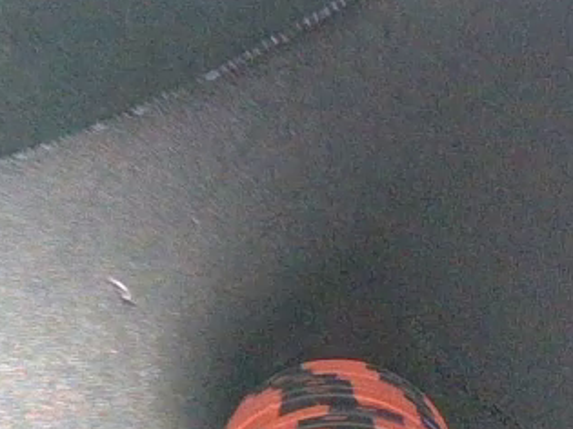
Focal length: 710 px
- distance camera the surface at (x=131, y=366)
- 12 cm.
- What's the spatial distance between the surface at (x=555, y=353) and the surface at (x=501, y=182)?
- 3 cm.
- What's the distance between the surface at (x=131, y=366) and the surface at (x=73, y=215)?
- 3 cm.
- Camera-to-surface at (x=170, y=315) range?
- 12 cm.
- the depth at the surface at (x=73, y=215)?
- 11 cm.
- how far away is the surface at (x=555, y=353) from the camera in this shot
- 11 cm.
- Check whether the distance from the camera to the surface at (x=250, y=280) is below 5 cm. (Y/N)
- N.
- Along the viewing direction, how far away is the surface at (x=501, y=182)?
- 11 cm.
